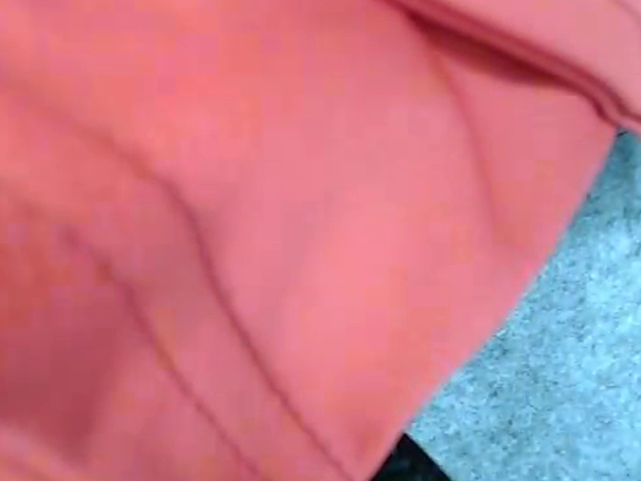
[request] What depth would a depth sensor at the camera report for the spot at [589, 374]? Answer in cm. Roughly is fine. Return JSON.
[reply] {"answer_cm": 16}
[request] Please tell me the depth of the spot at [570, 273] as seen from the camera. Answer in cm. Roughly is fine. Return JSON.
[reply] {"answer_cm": 15}
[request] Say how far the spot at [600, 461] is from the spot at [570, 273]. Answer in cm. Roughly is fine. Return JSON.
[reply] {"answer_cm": 6}
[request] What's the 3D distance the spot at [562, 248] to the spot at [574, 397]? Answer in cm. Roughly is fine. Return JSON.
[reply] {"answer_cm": 4}
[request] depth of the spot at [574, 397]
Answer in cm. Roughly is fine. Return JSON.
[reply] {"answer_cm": 16}
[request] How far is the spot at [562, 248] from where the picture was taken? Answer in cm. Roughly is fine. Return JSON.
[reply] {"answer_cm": 15}
